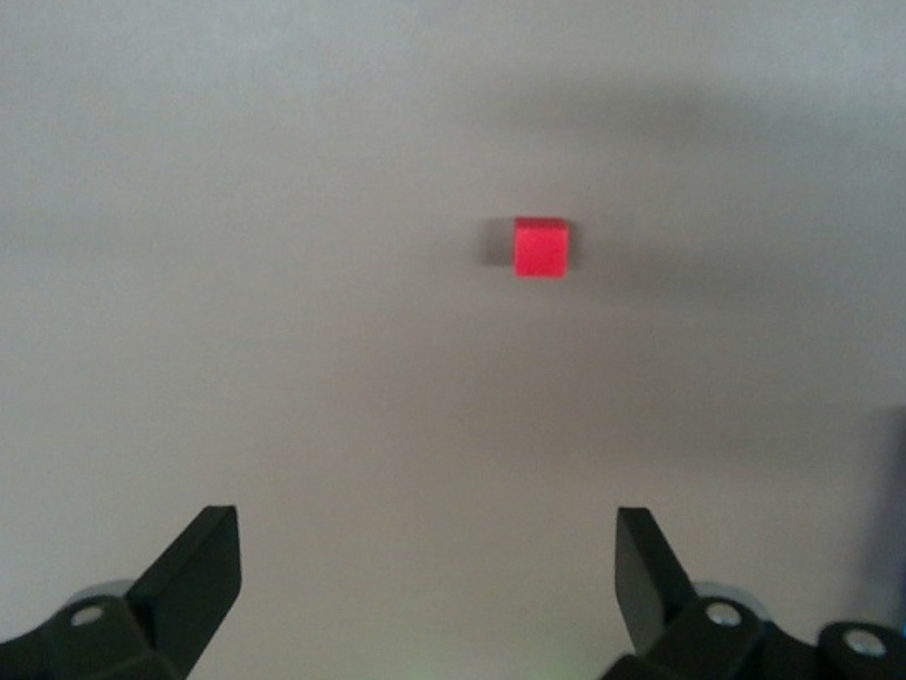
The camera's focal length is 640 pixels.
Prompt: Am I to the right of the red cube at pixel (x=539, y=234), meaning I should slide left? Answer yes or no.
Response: No.

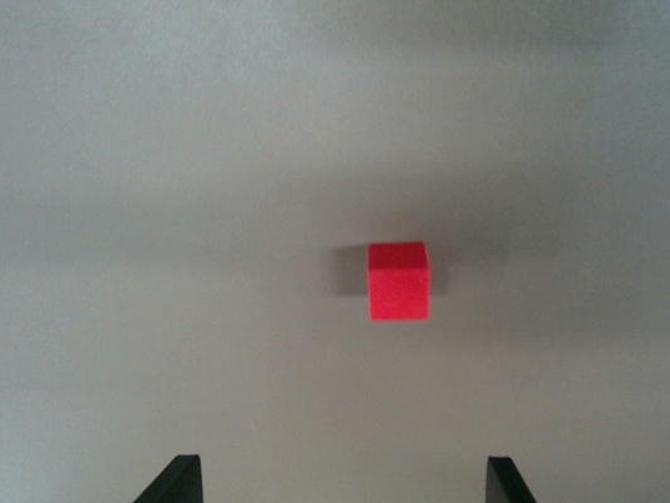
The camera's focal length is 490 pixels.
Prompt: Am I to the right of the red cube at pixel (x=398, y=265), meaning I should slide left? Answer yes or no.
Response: No.

